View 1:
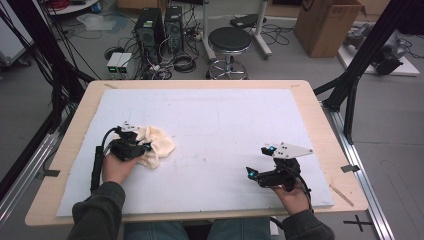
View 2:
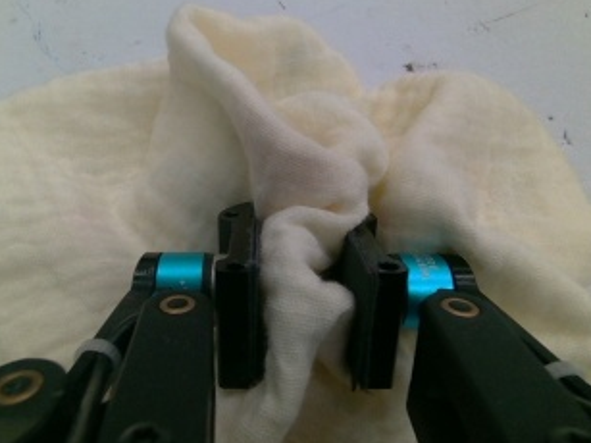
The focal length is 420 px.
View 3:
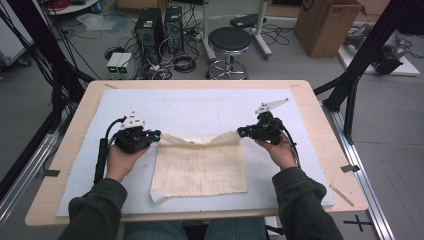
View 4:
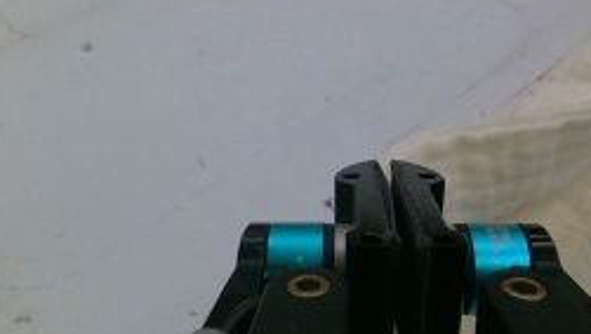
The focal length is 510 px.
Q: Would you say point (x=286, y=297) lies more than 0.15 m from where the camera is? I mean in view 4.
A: no
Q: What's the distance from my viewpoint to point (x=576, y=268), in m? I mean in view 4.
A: 0.180 m from the camera.
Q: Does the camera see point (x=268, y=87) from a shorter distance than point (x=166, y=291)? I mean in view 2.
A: no
